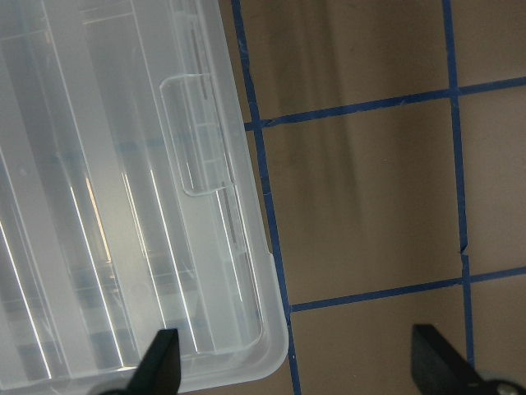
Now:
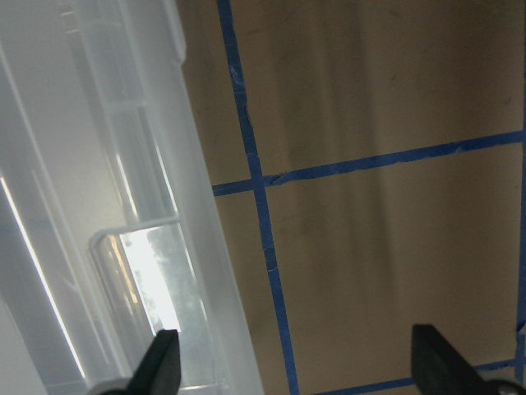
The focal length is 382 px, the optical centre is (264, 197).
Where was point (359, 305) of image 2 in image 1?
[334, 226]
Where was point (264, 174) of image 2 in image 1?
[261, 118]
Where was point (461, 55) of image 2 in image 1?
[399, 34]
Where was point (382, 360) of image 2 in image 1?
[354, 274]
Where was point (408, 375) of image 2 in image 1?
[376, 289]
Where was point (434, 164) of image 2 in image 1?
[385, 113]
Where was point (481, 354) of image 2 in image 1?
[434, 272]
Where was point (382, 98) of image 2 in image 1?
[345, 63]
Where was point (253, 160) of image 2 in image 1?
[253, 108]
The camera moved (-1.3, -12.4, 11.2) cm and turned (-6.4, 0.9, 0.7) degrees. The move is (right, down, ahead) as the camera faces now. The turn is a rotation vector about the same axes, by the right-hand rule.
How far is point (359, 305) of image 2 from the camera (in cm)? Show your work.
Match in image 1: (334, 226)
Lens distortion: small
With the camera's turn undone = (334, 226) rotated by (6.4, -0.9, -0.7) degrees = (328, 182)
Parallax in y = 182 − 305 = -123 px
Pixels from centre = 182 − 197 = -15 px
Depth = (focal length × move down − pixels from centre × move ahead) ÷ parallax = (382 × (-12.4) − (-15) × 11.2) ÷ (-123) = (-4736.8 − (-168)) ÷ (-123) = -4568.8 ÷ (-123) = 37.1 cm
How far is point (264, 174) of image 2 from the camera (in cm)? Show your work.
Match in image 1: (261, 118)
Lens distortion: small
With the camera's turn undone = (261, 118) rotated by (6.4, -0.9, -0.7) degrees = (254, 72)
Parallax in y = 72 − 174 = -102 px
Pixels from centre = 72 − 197 = -125 px
Depth = (focal length × move down − pixels from centre × move ahead) ÷ parallax = (382 × (-12.4) − (-125) × 11.2) ÷ (-102) = (-4736.8 − (-1400)) ÷ (-102) = -3336.8 ÷ (-102) = 32.7 cm
